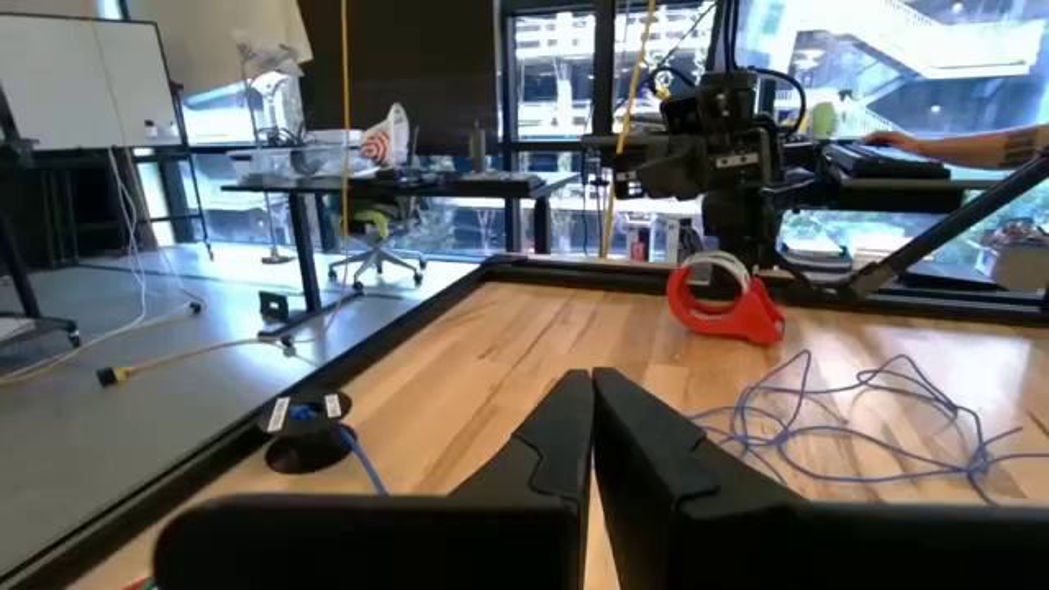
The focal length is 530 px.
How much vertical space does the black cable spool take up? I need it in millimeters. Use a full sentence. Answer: The black cable spool rises 22 millimetres from the table.
